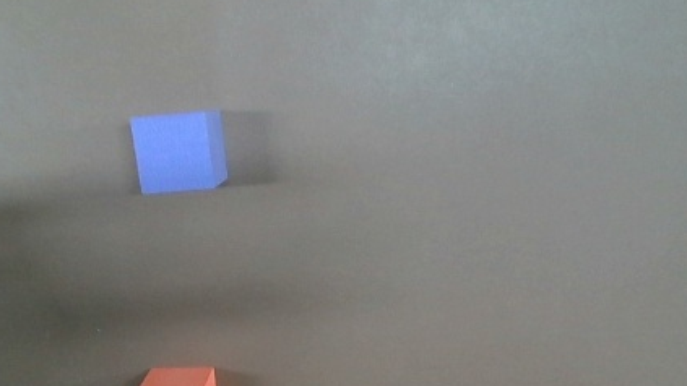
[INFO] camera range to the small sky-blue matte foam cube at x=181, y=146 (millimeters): 490
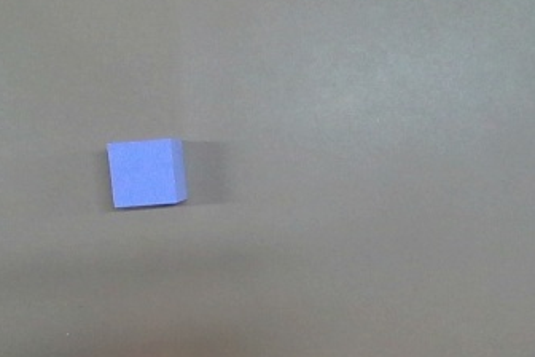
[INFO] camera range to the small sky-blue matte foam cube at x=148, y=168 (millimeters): 569
